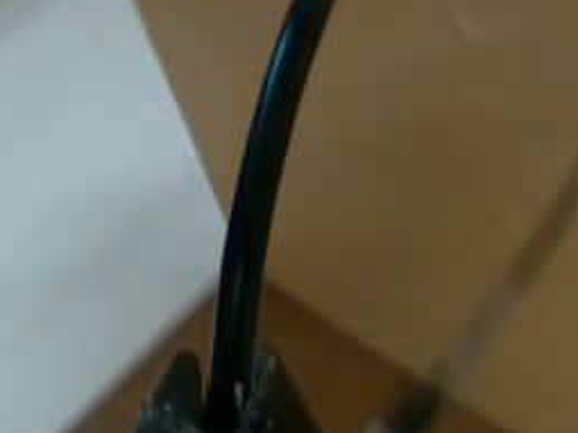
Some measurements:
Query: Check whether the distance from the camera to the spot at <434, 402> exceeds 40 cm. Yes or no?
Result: Yes.
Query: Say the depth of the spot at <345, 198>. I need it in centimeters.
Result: 53.5 cm.
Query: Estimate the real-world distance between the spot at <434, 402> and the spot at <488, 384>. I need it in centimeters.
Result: 7.0 cm.
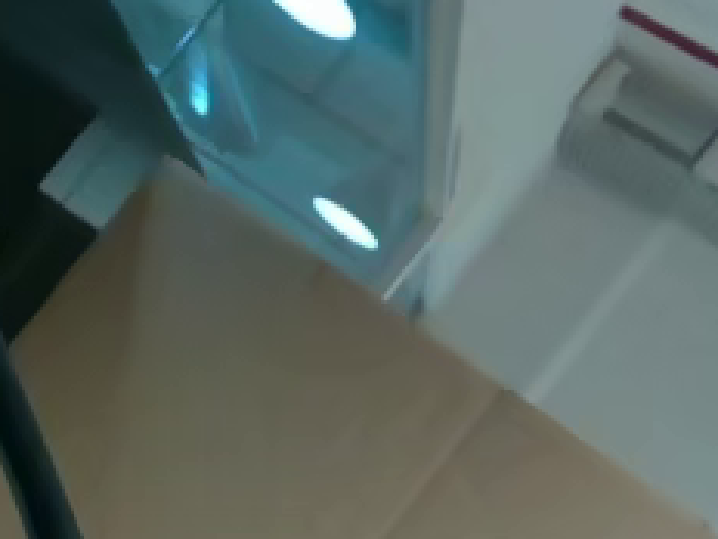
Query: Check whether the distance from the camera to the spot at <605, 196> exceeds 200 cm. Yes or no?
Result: Yes.
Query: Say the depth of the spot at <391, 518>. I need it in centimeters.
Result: 93.0 cm.
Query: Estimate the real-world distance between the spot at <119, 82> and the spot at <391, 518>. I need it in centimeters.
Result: 52.0 cm.
